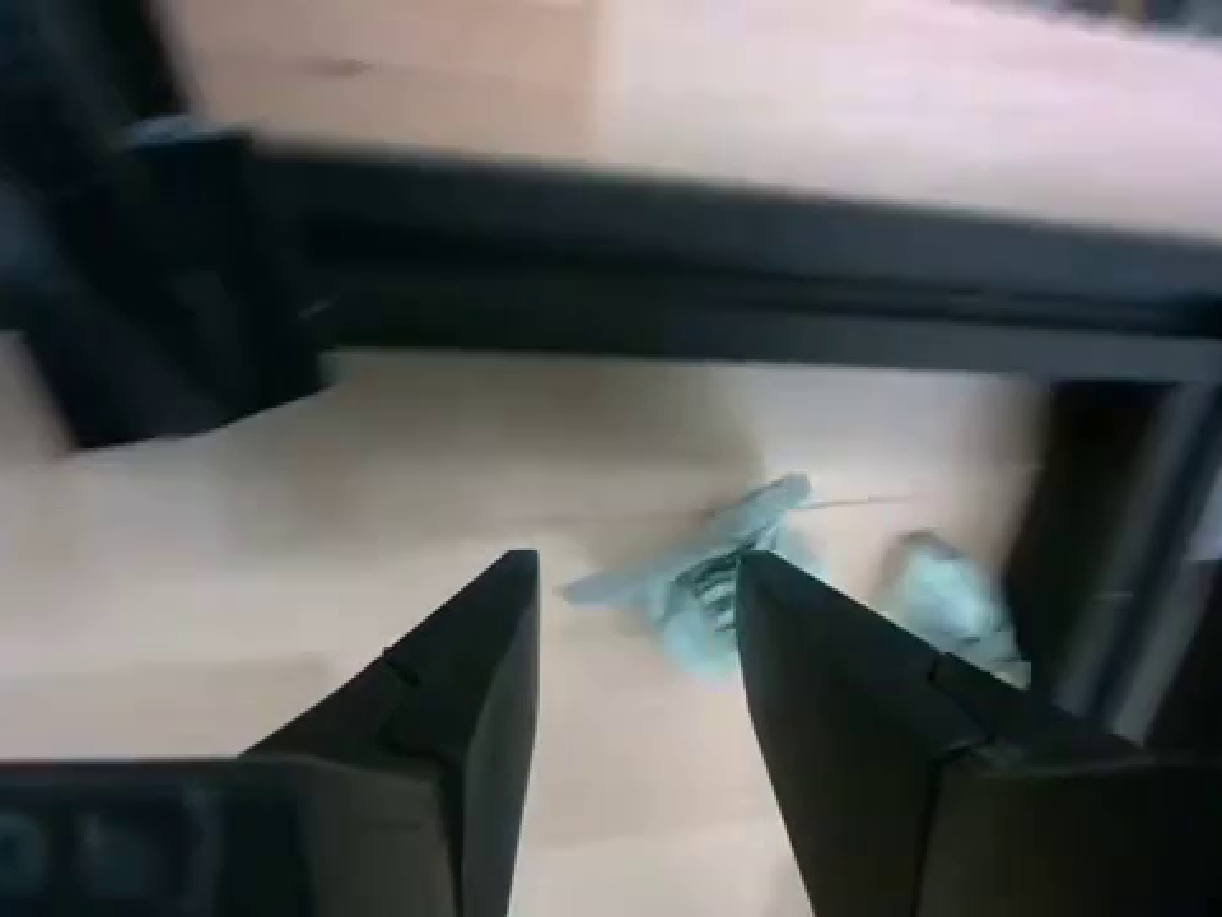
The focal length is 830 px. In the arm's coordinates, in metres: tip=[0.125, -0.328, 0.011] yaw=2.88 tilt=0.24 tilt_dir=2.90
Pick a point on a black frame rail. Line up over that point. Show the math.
Black frame rail: pixel (189, 255)
Going straight down, the gripper lands at: (611, 528)
Error right in the picture ≈ -0.050 m
Error up in the picture ≈ 0.046 m
Picture right, in the arm's axes = (cos(yaw), sin(yaw)) = (cos(2.88), sin(2.88)) = (-0.966, 0.259)
Picture up, in the arm's axes = (-sin(yaw), cos(yaw)) = (-0.259, -0.966)
Move = error right × picture right + error up × picture up = -0.050 × (-0.966, 0.259) + 0.046 × (-0.259, -0.966) = (0.036, -0.057) m
Goal = tip + move = (0.125, -0.328) + (0.036, -0.057) = (0.161, -0.385) m
Distance to move = √(0.036² + (-0.057)²) = 0.067 m
Lined up to begin with (within 0.02 m)? 0.067 ≥ 0.02, so no
